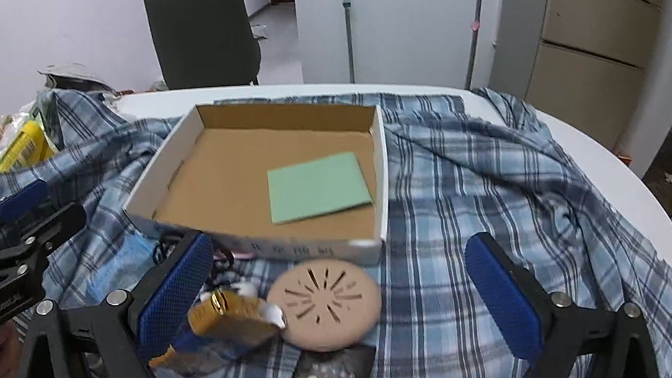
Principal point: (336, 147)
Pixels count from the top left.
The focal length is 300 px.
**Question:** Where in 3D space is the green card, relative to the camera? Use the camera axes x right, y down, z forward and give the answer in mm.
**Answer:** (-5, 39, 299)

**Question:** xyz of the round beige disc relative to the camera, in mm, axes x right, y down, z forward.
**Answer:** (-6, 108, 193)

